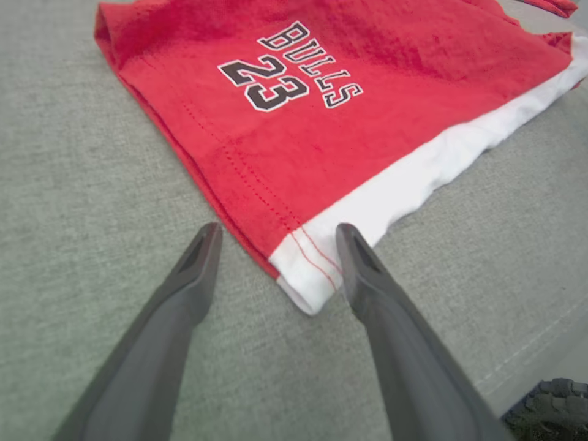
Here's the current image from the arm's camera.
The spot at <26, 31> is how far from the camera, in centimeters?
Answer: Around 12.1 centimeters
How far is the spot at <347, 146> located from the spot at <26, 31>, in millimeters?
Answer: Around 152 millimeters
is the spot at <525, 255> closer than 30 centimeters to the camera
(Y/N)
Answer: Y
